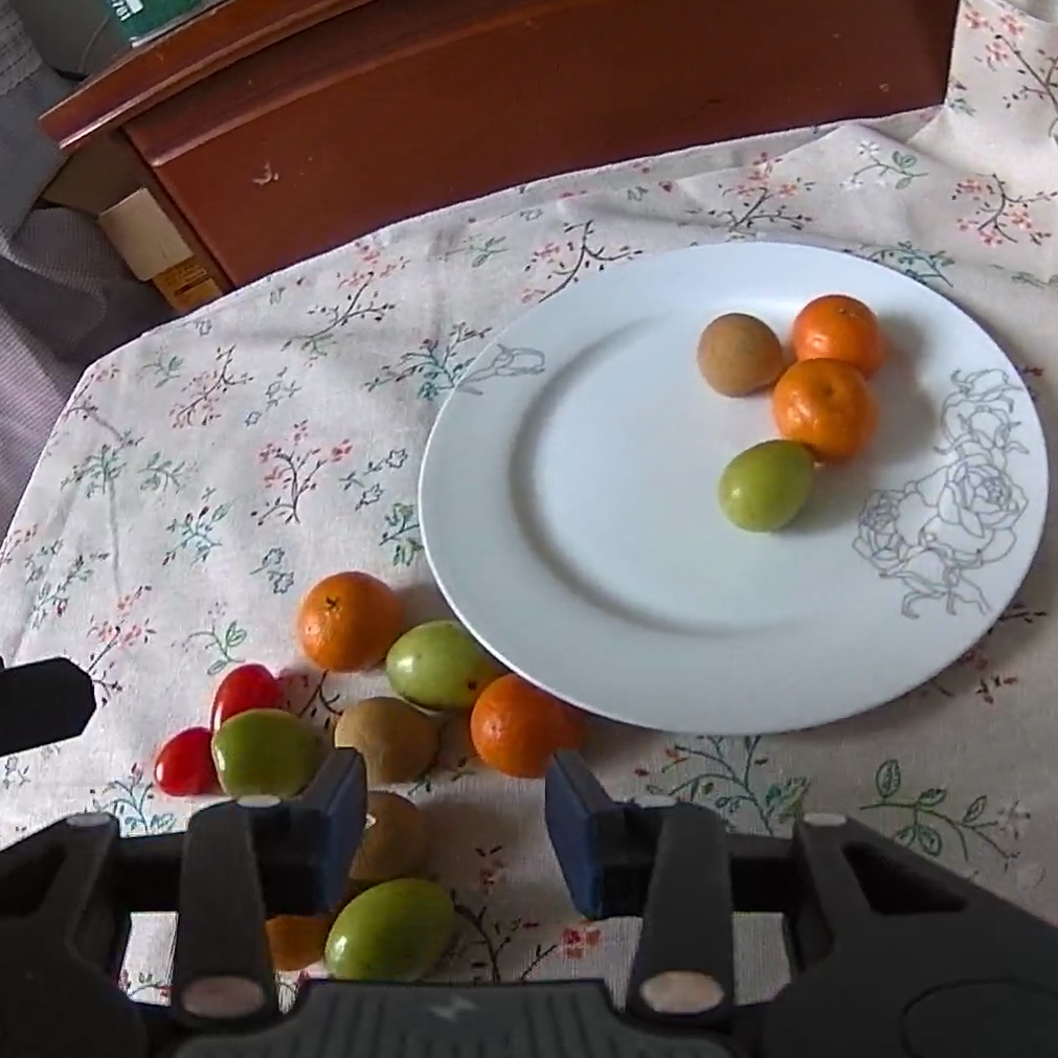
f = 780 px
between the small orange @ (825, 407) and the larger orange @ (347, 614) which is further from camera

The farther one is the larger orange.

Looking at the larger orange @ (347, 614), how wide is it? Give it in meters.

Around 0.034 m, I'd say.

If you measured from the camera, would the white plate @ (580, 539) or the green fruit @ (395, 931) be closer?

It's the green fruit.

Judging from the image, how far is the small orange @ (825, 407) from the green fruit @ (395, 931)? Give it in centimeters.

They're about 18.6 cm apart.

